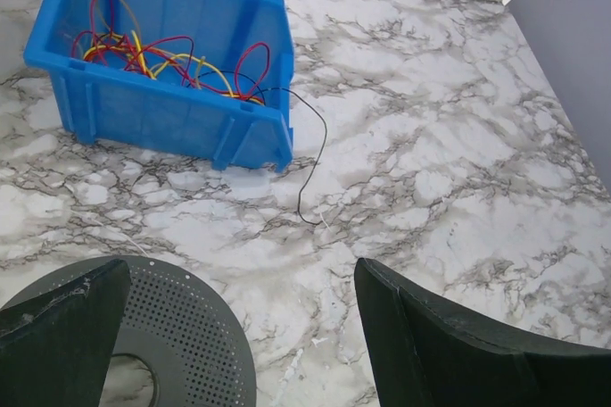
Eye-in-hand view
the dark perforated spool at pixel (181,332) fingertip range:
17 cm
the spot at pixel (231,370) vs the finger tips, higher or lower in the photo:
lower
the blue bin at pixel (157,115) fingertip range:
24 cm
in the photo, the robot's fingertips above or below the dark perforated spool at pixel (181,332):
above
